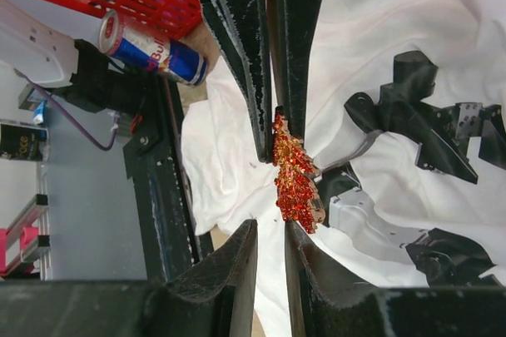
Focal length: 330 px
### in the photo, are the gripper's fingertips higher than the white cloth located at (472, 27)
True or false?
false

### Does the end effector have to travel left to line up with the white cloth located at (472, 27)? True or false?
false

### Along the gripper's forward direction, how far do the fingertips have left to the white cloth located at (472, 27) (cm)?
roughly 15.1 centimeters

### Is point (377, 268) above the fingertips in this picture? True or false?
false

